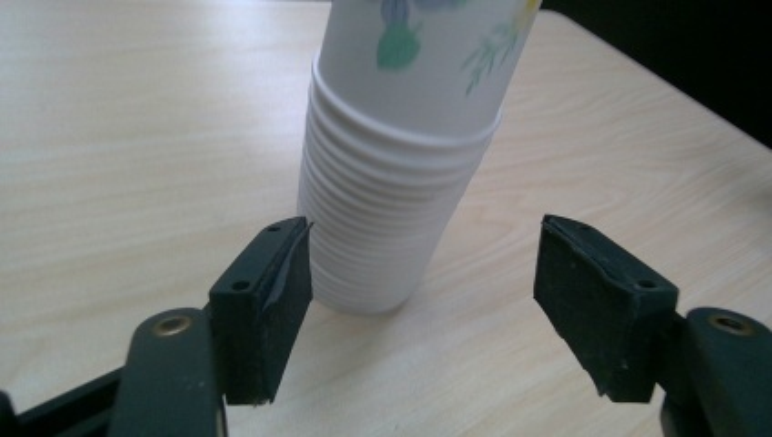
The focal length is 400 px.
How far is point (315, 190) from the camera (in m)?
0.157
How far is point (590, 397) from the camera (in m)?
0.203
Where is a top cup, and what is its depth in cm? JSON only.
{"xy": [419, 57], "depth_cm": 11.1}
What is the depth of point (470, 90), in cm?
12.0
